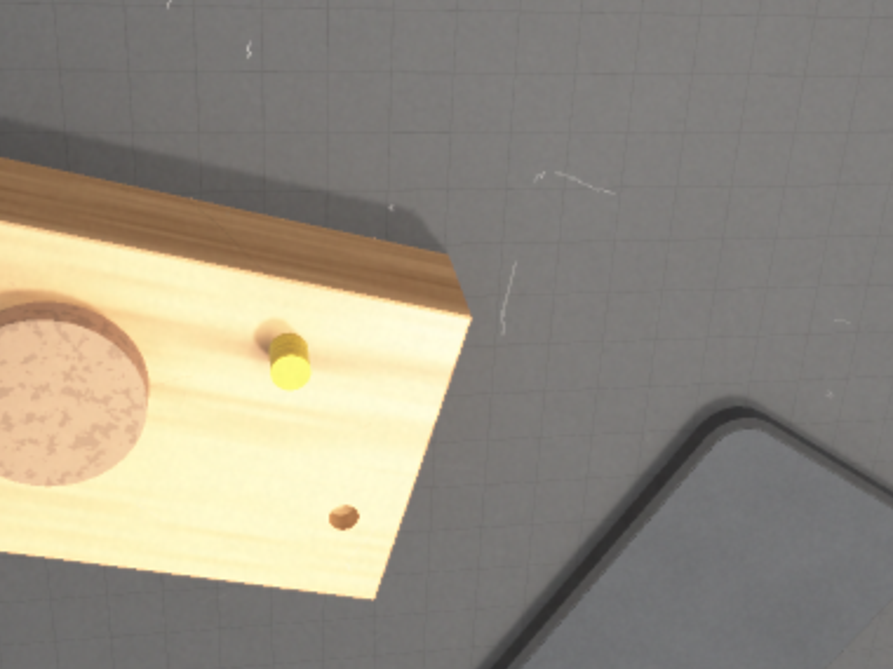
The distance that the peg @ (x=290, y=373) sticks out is 0.009m.
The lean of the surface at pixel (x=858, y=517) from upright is 90 degrees.
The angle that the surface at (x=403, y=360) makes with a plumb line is 90 degrees.
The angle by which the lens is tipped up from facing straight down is 30 degrees.
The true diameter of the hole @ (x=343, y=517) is 0.006m.
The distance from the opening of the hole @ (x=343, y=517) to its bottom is 0.005m.
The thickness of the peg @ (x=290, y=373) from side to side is 0.007m.
